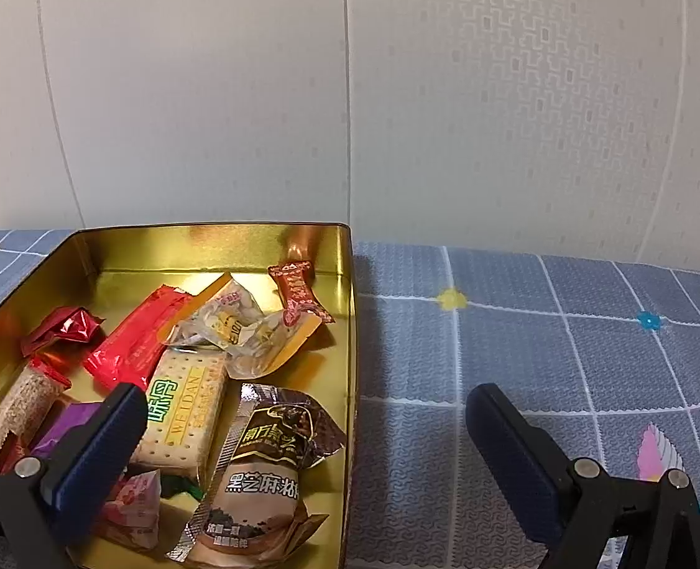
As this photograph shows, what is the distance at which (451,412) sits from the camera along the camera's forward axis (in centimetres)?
22.3

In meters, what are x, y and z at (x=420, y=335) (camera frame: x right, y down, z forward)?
(0.053, 0.038, 0.280)

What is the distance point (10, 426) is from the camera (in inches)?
6.03

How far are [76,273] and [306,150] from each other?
0.27 metres

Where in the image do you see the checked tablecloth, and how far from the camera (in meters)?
(557, 367), 0.251 meters

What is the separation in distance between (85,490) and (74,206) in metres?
0.54

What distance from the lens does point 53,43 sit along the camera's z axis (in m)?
0.30

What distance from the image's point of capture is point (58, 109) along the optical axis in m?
0.36

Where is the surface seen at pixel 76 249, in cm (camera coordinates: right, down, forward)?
(-27.2, -3.4, 31.0)

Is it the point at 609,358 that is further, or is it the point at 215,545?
the point at 609,358

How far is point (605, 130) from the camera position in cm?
32.3

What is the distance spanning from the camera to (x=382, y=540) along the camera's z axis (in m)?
0.16

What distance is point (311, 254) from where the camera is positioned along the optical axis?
1.065ft

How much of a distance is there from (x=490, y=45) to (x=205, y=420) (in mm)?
388

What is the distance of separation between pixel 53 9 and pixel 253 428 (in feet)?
1.77

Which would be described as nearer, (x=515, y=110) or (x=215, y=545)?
(x=215, y=545)

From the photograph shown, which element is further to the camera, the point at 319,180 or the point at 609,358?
the point at 319,180

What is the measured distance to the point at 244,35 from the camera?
31.2cm
